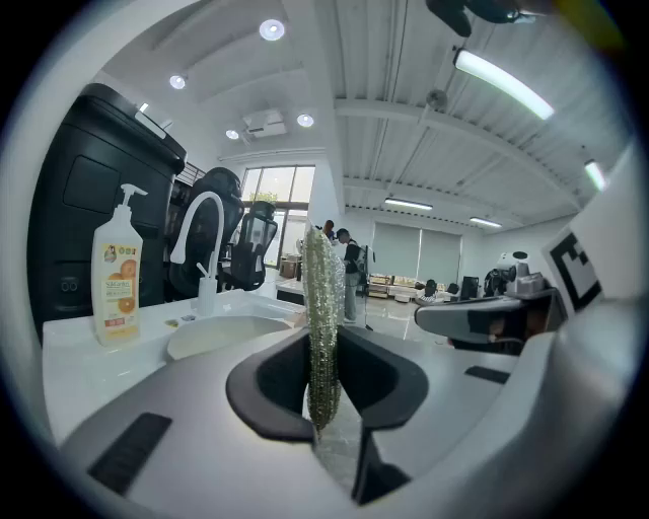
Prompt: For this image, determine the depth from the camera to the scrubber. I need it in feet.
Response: Approximately 0.3 feet.

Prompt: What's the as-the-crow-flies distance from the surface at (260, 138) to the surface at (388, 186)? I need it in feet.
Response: Around 15.1 feet, point to point.

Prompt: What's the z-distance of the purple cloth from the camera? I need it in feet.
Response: I'd need a view that shows the purple cloth, and this one doesn't.

